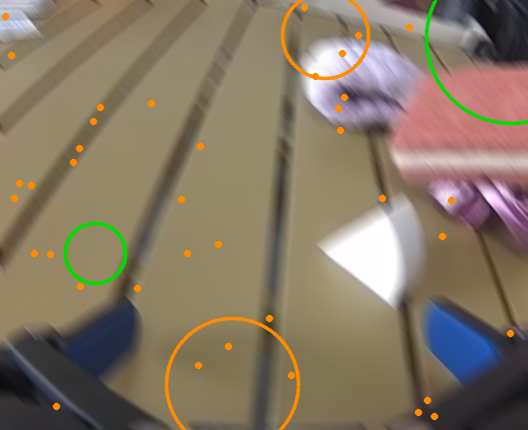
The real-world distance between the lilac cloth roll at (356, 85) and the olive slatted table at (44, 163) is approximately 20.2 centimeters.
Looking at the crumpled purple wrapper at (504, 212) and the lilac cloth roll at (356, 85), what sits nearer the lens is the crumpled purple wrapper.
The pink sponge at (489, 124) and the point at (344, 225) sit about 9.3 centimeters from each other.
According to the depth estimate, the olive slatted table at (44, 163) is 23.2 centimeters from the camera.
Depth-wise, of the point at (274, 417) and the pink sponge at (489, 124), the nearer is the point at (274, 417).
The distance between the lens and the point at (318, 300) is 19.3 centimeters.
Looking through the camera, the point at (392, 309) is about 19.4 centimeters away.
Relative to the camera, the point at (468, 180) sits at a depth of 22.9 centimeters.
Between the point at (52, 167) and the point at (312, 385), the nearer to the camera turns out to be the point at (312, 385).
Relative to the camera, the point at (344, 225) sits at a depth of 23.5 centimeters.
